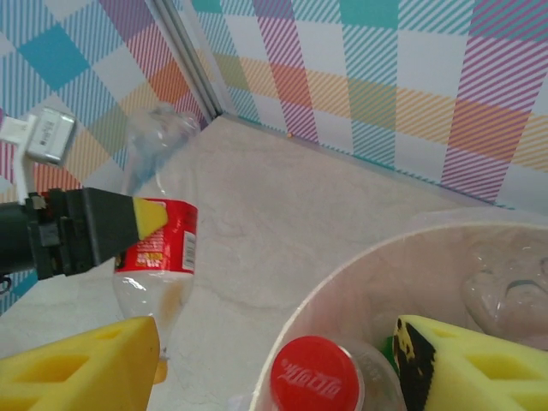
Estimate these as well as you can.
Q: If your eyes travel down the frame, which of the red-capped bottle at <312, 377> or the held bottle at <158, 248> is the final one they meet?
A: The red-capped bottle.
Q: If the held bottle at <158, 248> slides left in the image, does the sideways gap between it and the red-capped bottle at <312, 377> get smaller?
A: No.
Q: Suppose the red-capped bottle at <312, 377> leans over sideways onto the held bottle at <158, 248>. Which side of the red-capped bottle at <312, 377> should be propped, left or right, camera's view?
A: Left.
